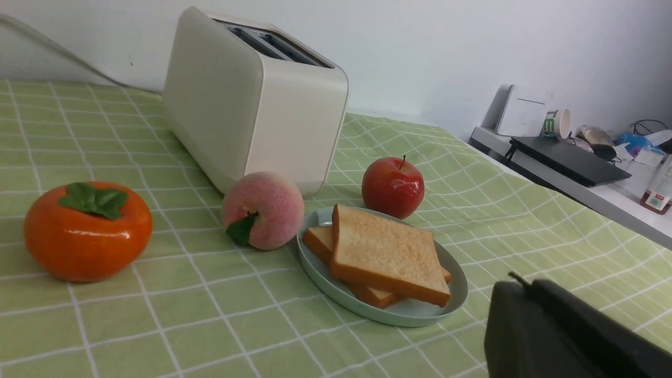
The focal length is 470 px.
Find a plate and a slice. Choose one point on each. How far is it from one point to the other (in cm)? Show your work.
Plate: at (411, 313), depth: about 43.3 cm
Slice: at (386, 259), depth: about 44.0 cm
Offset across the image: about 5.3 cm
Depth offset = 44.0 - 43.3 = 0.7 cm
Distance = sqrt(offset across the image^2 + depth offset^2) = sqrt(5.3^2 + 0.7^2) = 5.3 cm
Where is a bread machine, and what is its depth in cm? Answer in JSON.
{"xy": [255, 91], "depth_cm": 44.3}
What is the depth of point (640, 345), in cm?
8.4
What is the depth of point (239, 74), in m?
0.46
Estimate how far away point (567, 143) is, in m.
1.45
